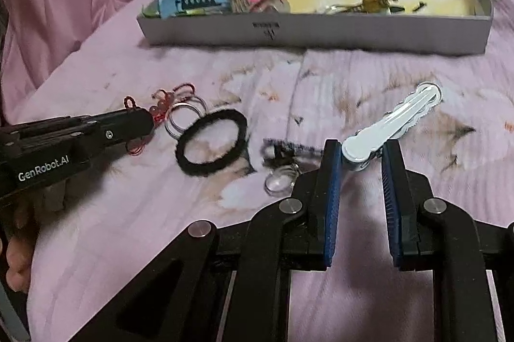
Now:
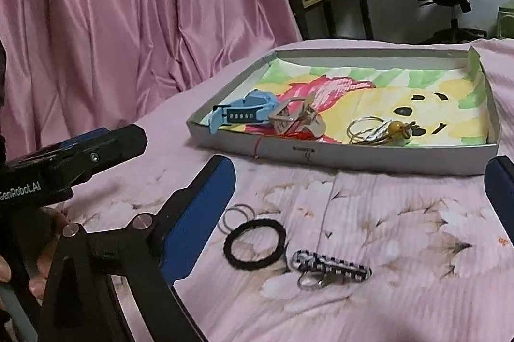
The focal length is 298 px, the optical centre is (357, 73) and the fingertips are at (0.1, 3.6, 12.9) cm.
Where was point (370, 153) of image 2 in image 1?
[344, 23]
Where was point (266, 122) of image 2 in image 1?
[224, 5]
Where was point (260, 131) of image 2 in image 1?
[217, 13]
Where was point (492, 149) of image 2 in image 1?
[484, 23]
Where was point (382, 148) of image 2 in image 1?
[357, 16]
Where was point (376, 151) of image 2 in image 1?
[351, 20]
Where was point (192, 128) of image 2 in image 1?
[143, 22]
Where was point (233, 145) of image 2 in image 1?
[188, 34]
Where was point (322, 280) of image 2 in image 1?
[295, 180]
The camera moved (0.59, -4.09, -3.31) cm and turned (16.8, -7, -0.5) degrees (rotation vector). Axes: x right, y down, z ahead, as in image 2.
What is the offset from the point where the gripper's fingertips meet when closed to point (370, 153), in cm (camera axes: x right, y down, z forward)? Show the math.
Same point in image 1: (344, 23)
Lens distortion: small
Corrected for the turn = (344, 23) rotated by (-16.8, 7, 0.5) degrees = (381, 111)
Shift in y = 111 - 153 = -42 px
Pixels from centre = 111 - 73 = 38 px
Depth = (focal length * move down - pixels from centre * move ahead) / shift = (298 * (-4.09) - 38 * (-3.31)) / (-42) = (-1218.82 - (-125.78)) / (-42) = -1093.04 / (-42) = 26.0 cm
Right of the camera ~ 1.2 cm
Down from the camera ~ 7.2 cm
Offset = (right, down, depth) - fingertips = (1.2, 7.2, 26.0) - (0.1, 3.6, 12.9) = (1.1, 3.6, 13.1) cm
If I closed now, would that point be between the fingertips? no
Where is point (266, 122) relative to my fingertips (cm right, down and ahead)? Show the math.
Same point in image 1: (224, 5)
Lens distortion: too large to triangulate
Estimated depth ~ 32.4 cm
Right of the camera ~ -10.3 cm
Down from the camera ~ 5.6 cm
Offset = (right, down, depth) - fingertips = (-10.3, 5.6, 32.4) - (0.1, 3.6, 12.9) = (-10.4, 2.0, 19.5) cm
If I closed now, would that point be between the fingertips? no
